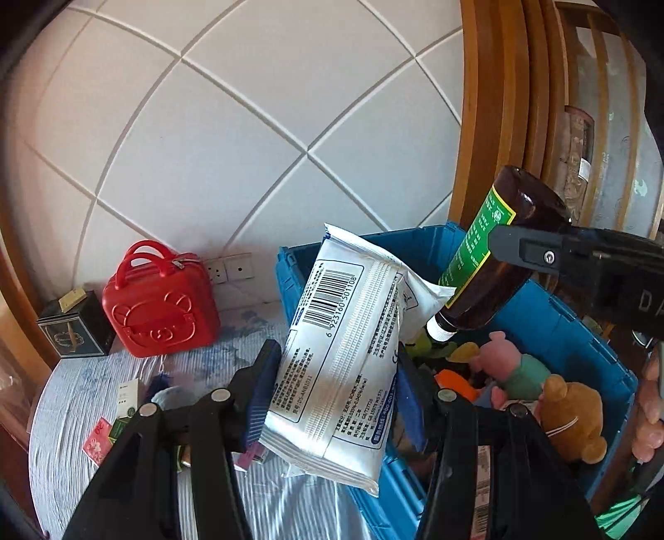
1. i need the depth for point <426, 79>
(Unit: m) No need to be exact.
0.49
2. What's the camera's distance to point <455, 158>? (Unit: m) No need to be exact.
0.66
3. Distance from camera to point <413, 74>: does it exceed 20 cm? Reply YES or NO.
YES
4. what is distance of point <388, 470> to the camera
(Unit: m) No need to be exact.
0.16
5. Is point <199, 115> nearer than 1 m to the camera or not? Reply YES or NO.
YES
